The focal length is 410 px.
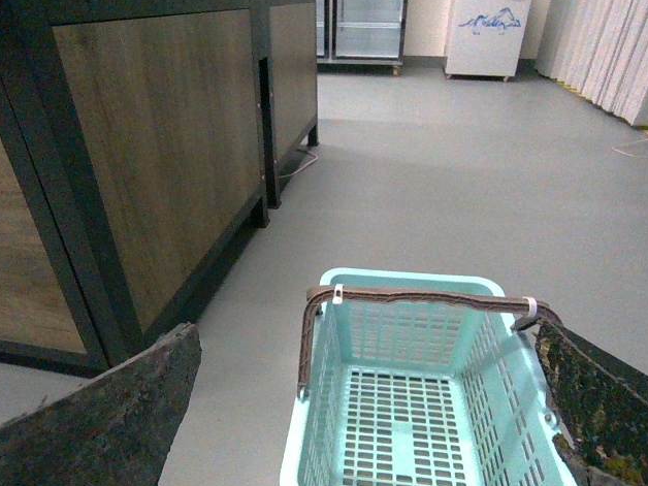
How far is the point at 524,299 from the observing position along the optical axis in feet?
1.442

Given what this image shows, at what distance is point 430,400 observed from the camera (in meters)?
0.691

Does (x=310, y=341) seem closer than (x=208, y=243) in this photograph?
Yes

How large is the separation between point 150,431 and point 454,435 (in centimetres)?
66.3

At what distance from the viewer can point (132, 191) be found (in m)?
0.599

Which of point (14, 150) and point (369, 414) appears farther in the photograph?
point (369, 414)

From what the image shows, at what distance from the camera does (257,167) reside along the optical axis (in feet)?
3.821

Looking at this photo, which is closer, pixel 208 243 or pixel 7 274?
pixel 7 274

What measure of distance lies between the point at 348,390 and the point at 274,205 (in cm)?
76.7

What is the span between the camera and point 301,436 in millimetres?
421

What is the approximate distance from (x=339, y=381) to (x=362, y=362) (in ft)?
0.206

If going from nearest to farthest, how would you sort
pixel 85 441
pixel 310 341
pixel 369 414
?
pixel 85 441, pixel 310 341, pixel 369 414

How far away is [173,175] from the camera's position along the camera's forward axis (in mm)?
706

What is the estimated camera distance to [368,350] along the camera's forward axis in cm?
72.2

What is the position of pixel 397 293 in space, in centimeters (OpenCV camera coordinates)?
(8.2, 5.6, 45.8)

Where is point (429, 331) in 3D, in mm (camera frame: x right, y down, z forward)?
(179, 150, 694)

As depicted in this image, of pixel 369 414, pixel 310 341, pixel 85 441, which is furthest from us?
pixel 369 414

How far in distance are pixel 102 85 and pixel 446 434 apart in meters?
0.700

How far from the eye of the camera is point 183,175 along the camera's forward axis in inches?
29.09

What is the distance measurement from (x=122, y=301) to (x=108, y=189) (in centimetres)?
16.4

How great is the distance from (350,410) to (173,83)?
24.22 inches

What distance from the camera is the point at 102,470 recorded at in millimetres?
68

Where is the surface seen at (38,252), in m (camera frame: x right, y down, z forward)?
(-0.389, 0.013, 0.555)
